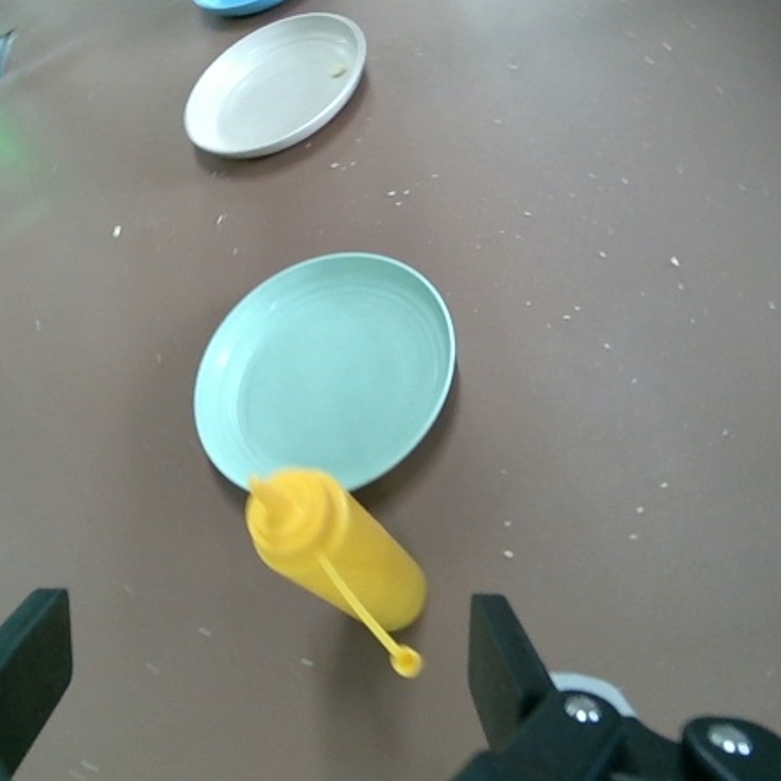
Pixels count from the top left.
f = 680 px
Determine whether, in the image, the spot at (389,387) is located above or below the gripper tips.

above

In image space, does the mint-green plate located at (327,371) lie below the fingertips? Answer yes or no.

no

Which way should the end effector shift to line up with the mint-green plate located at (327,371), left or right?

right

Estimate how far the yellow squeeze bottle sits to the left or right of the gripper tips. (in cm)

right: 0.9 cm

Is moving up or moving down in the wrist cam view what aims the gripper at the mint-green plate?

up

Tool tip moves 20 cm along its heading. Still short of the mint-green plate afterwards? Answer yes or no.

yes

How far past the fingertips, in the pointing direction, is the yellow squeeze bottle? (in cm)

12.1 cm

